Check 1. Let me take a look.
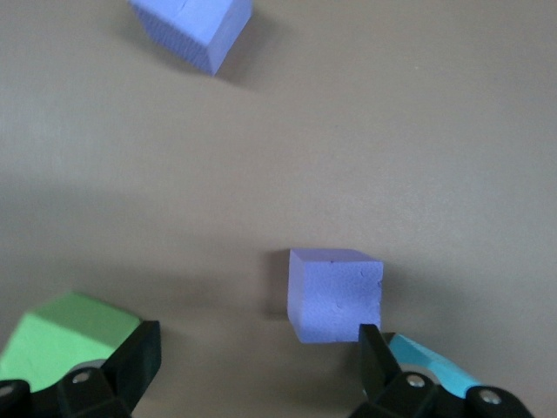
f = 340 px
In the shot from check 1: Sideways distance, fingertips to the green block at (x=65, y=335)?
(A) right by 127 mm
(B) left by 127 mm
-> B
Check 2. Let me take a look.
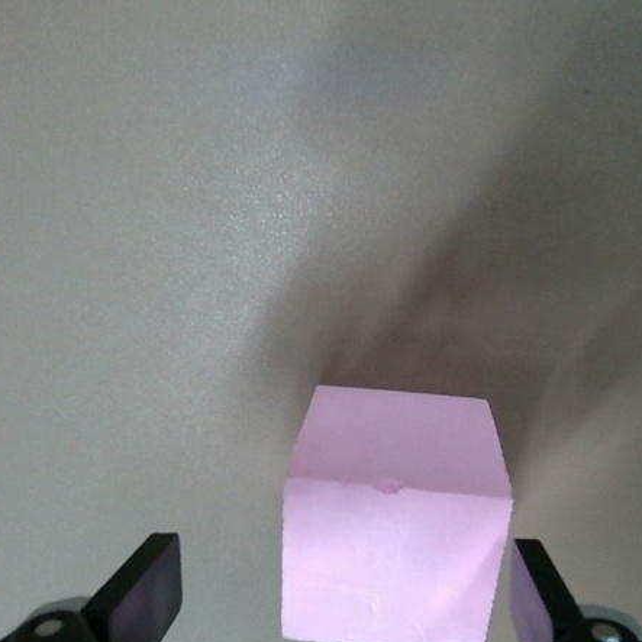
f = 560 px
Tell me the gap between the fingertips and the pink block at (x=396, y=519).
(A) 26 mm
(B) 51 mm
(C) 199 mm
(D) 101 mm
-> A
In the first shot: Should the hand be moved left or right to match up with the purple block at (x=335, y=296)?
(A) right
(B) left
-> A
